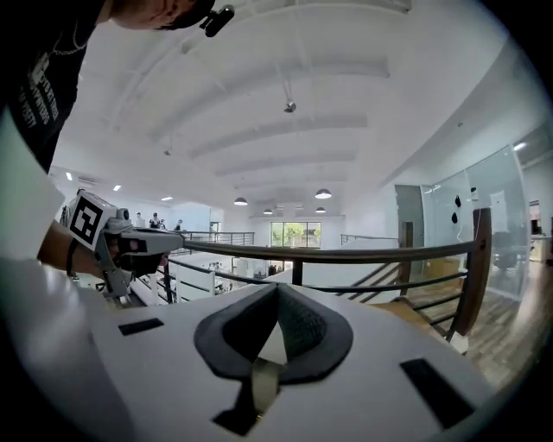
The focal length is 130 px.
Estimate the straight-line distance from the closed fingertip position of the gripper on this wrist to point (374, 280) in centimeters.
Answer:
252.4

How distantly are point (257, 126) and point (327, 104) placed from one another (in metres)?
1.78

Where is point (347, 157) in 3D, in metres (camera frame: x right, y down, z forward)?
(2.462, -2.217, 4.012)

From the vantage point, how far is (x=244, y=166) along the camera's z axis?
4.86 m

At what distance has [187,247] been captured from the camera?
1.01 meters

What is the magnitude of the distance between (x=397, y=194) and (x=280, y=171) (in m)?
4.12

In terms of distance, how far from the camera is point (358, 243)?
2.02 metres

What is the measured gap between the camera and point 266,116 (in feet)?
8.68

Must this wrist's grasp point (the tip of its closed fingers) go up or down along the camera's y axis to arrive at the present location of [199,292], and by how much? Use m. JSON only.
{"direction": "down", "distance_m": 0.462}

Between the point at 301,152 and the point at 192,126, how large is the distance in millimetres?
3332

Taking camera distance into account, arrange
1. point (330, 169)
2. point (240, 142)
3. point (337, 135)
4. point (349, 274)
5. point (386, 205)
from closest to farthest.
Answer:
point (349, 274) < point (386, 205) < point (337, 135) < point (240, 142) < point (330, 169)

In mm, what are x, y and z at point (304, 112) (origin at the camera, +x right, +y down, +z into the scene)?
(628, -2532, 2516)

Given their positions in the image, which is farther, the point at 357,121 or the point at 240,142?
the point at 240,142

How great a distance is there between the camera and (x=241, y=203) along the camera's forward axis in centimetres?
484.9

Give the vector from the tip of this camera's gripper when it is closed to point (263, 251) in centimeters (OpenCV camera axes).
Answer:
(-8.6, 14.6, 70.8)

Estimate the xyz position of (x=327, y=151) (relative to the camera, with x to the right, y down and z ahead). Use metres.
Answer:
(1.652, -2.276, 3.856)

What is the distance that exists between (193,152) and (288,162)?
3.41 metres

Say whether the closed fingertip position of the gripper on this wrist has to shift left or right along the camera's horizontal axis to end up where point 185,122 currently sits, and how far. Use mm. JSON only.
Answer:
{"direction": "left", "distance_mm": 2320}

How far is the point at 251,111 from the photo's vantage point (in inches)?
97.65

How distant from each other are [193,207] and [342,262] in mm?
6832

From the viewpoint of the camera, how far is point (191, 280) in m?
0.81

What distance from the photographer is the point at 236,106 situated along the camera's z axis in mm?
2290

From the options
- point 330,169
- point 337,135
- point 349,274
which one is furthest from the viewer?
point 330,169

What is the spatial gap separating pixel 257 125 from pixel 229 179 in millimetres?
3086

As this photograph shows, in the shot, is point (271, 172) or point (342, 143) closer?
point (342, 143)

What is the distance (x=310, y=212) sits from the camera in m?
6.71

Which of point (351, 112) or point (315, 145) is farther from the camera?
point (315, 145)
